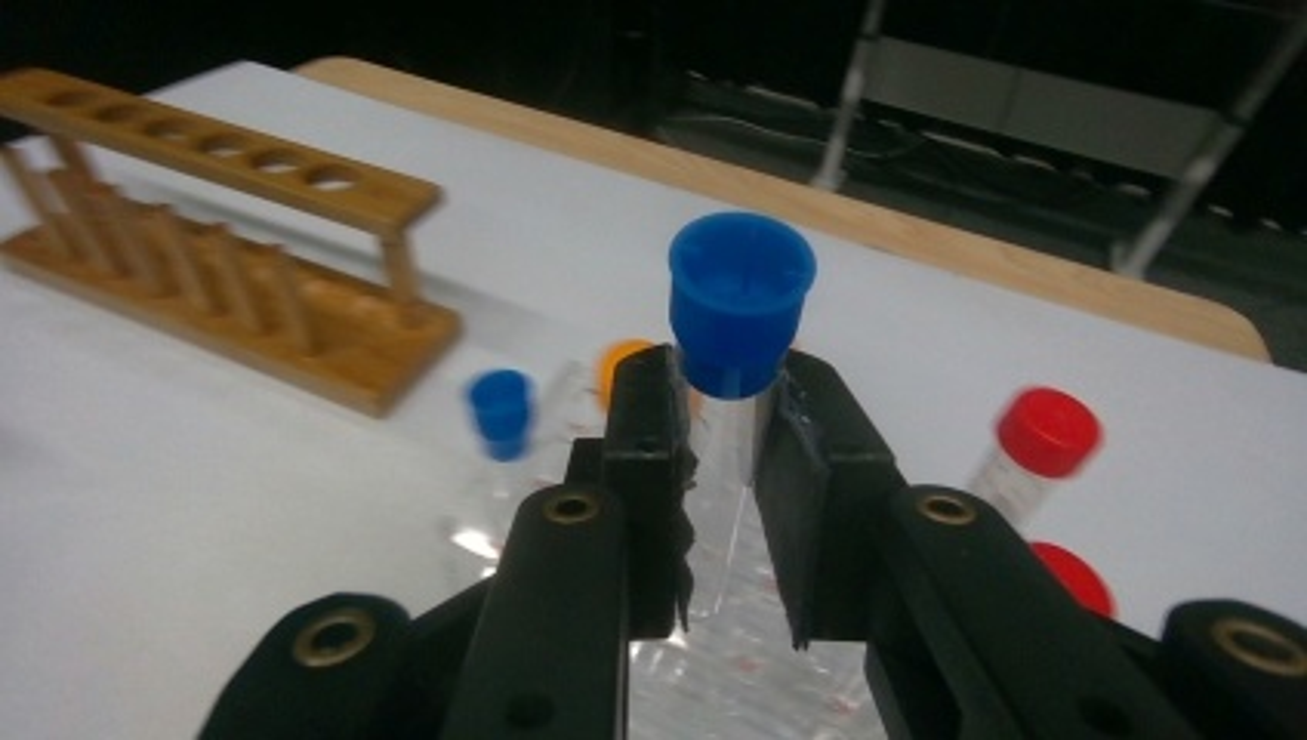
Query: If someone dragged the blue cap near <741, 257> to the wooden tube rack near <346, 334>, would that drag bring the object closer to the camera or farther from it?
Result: farther
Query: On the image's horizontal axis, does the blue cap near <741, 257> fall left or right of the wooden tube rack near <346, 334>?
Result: right
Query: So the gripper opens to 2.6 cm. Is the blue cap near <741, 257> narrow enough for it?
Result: Yep
